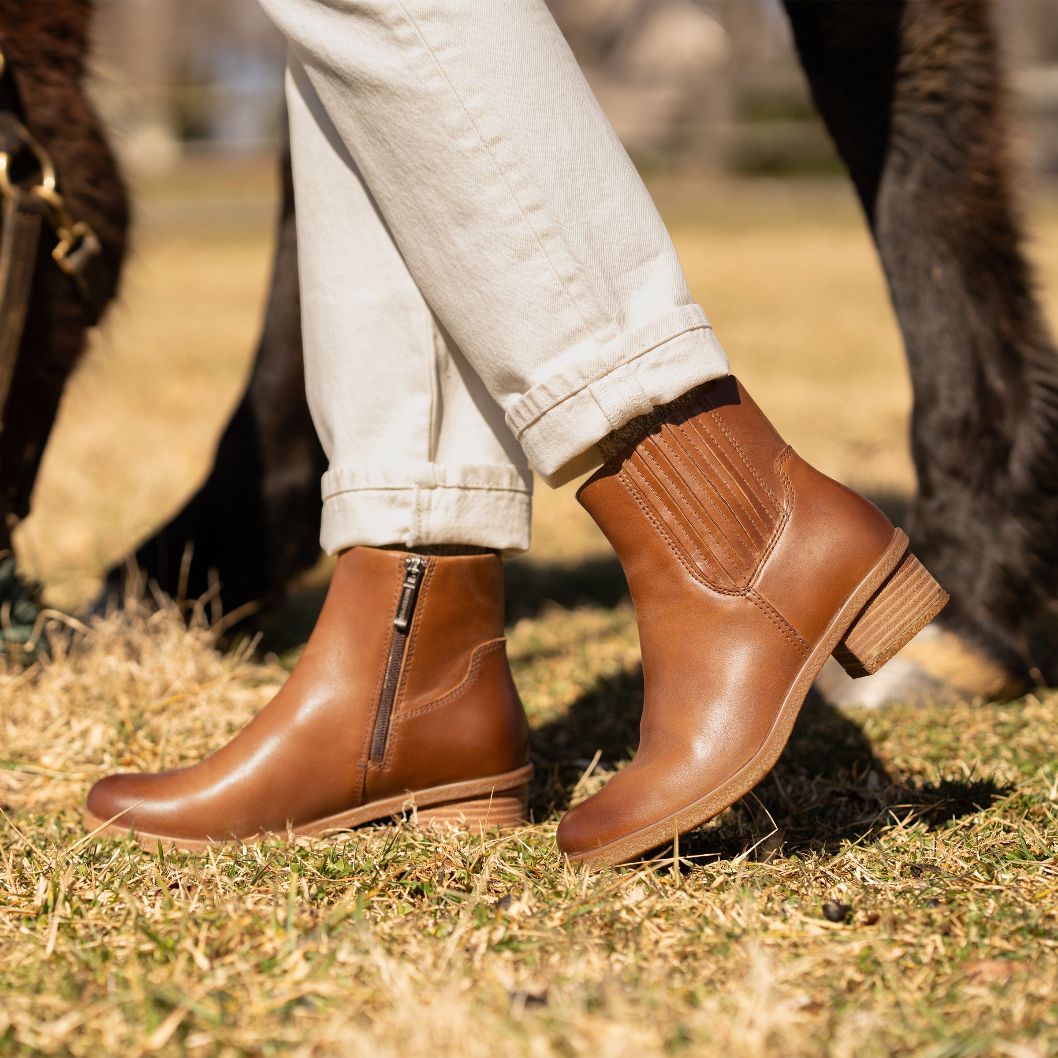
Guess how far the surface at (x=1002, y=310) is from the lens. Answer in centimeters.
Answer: The depth is 129.7 cm.
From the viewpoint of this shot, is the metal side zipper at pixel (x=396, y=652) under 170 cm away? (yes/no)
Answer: Yes
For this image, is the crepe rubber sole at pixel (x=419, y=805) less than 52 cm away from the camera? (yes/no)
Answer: No
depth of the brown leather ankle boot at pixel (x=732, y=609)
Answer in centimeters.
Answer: It's roughly 94.8 cm from the lens.
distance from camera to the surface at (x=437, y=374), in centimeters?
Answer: Depth: 100.7 cm.
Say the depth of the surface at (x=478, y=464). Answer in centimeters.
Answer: Close to 101.2 cm.
